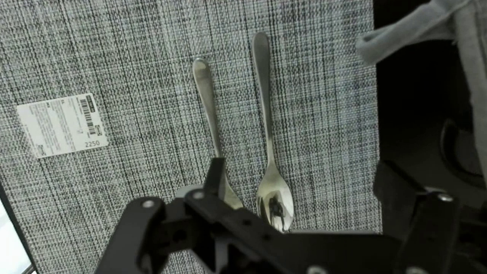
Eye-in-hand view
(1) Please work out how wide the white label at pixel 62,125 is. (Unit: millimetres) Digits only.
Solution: 61
